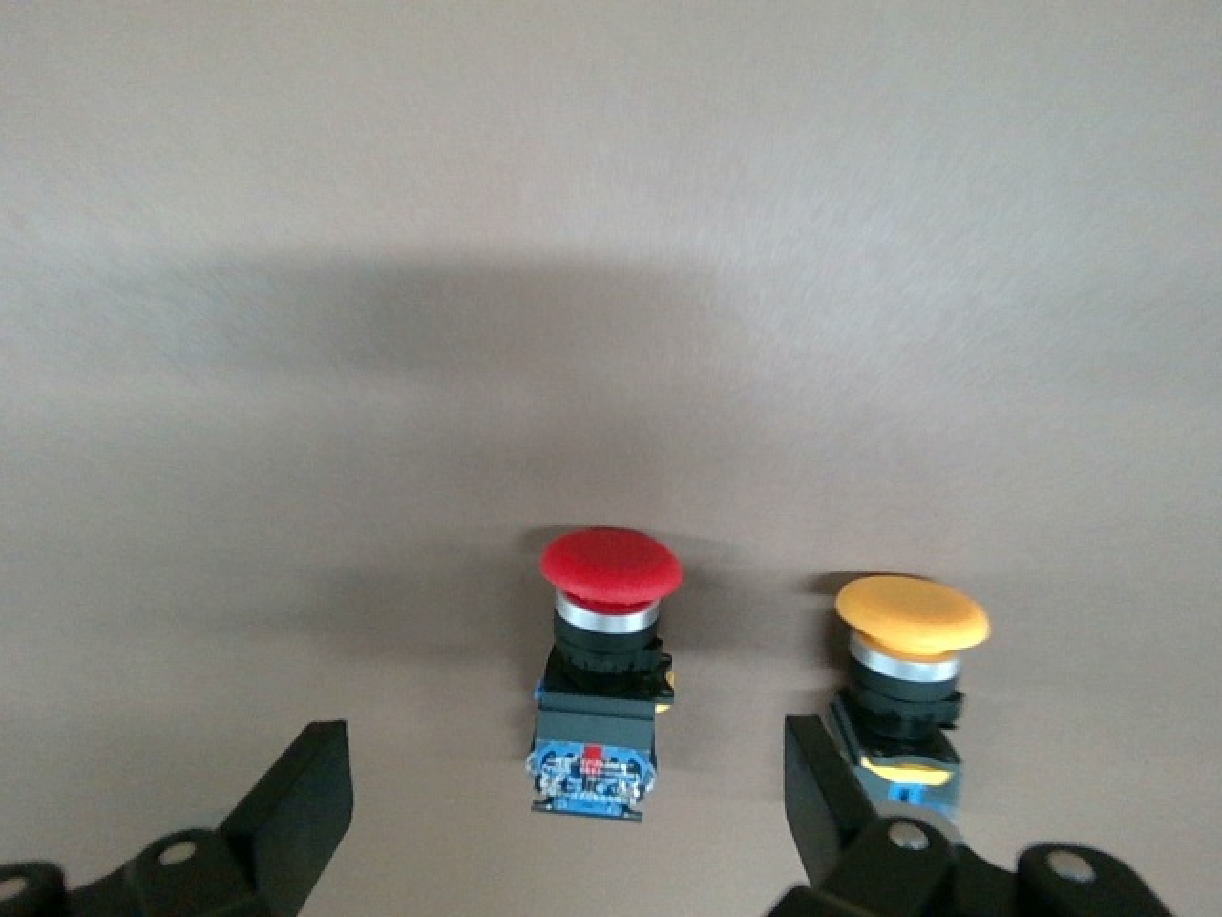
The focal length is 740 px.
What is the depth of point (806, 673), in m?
0.227
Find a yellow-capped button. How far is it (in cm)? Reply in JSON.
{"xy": [913, 616], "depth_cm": 19.4}
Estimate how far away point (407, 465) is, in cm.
21.8
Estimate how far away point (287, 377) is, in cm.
21.4
